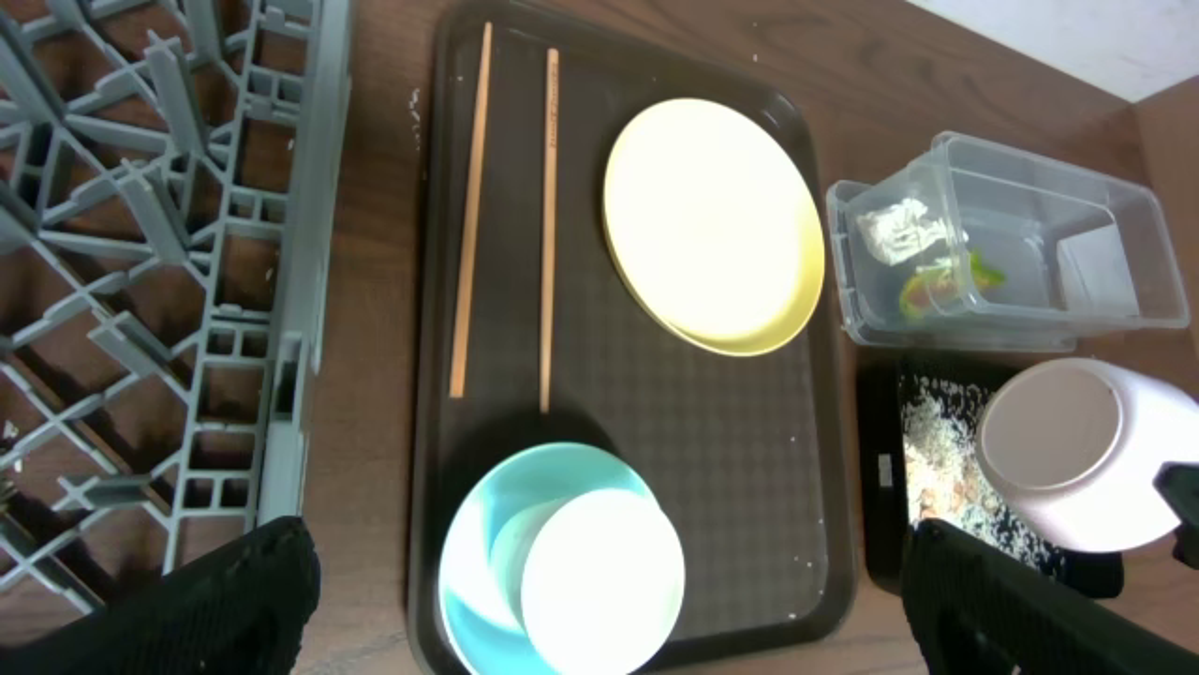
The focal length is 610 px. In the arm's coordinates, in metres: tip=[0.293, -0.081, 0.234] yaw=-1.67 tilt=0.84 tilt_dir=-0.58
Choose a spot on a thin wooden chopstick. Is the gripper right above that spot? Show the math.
Thin wooden chopstick: pixel (484, 59)
Going straight down, the gripper lands at: (376, 518)
Gap right in the picture ~ 0.034 m
Gap up in the picture ~ 0.275 m
Picture right, in the arm's axes = (cos(yaw), sin(yaw)) = (cos(-1.67), sin(-1.67)) = (-0.099, -0.995)
Picture up, in the arm's axes = (-sin(yaw), cos(yaw)) = (0.995, -0.099)
Move = gap right * picture right + gap up * picture up = 0.034 * (-0.099, -0.995) + 0.275 * (0.995, -0.099) = (0.270, -0.061) m
Goal = tip + move = (0.293, -0.081) + (0.270, -0.061) = (0.563, -0.142) m
Length of the move = sqrt(0.270**2 + (-0.061)**2) = 0.277 m
Lined up (within 0.02 m)? 0.277 >= 0.02, so no
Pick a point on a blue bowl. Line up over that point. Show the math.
Blue bowl: pixel (555, 469)
Going straight down, the gripper lands at: (376, 518)
Gap right in the picture ~ 0.076 m
Gap up in the picture ~ 0.024 m
Picture right, in the arm's axes = (cos(yaw), sin(yaw)) = (cos(-1.67), sin(-1.67)) = (-0.099, -0.995)
Picture up, in the arm's axes = (-sin(yaw), cos(yaw)) = (0.995, -0.099)
Move = gap right * picture right + gap up * picture up = 0.076 * (-0.099, -0.995) + 0.024 * (0.995, -0.099) = (0.016, -0.078) m
Goal = tip + move = (0.293, -0.081) + (0.016, -0.078) = (0.309, -0.159) m
Length of the move = sqrt(0.016**2 + (-0.078)**2) = 0.080 m
Lined up before the move (within 0.02 m)? 0.080 >= 0.02, so no
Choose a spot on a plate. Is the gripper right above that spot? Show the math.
Plate: pixel (709, 207)
Going straight down, the gripper lands at: (376, 518)
Gap right in the picture ~ 0.204 m
Gap up in the picture ~ 0.214 m
Picture right, in the arm's axes = (cos(yaw), sin(yaw)) = (cos(-1.67), sin(-1.67)) = (-0.099, -0.995)
Picture up, in the arm's axes = (-sin(yaw), cos(yaw)) = (0.995, -0.099)
Move = gap right * picture right + gap up * picture up = 0.204 * (-0.099, -0.995) + 0.214 * (0.995, -0.099) = (0.193, -0.224) m
Goal = tip + move = (0.293, -0.081) + (0.193, -0.224) = (0.486, -0.305) m
Length of the move = sqrt(0.193**2 + (-0.224)**2) = 0.296 m
Lined up (within 0.02 m)? 0.296 >= 0.02, so no
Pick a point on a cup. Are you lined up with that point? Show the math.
Cup: pixel (1089, 422)
Going straight down, the gripper lands at: (376, 518)
Gap right in the picture ~ 0.358 m
Gap up in the picture ~ 0.054 m
Picture right, in the arm's axes = (cos(yaw), sin(yaw)) = (cos(-1.67), sin(-1.67)) = (-0.099, -0.995)
Picture up, in the arm's axes = (-sin(yaw), cos(yaw)) = (0.995, -0.099)
Move = gap right * picture right + gap up * picture up = 0.358 * (-0.099, -0.995) + 0.054 * (0.995, -0.099) = (0.018, -0.362) m
Goal = tip + move = (0.293, -0.081) + (0.018, -0.362) = (0.311, -0.443) m
Length of the move = sqrt(0.018**2 + (-0.362)**2) = 0.362 m
Lined up (within 0.02 m)? 0.362 >= 0.02, so no
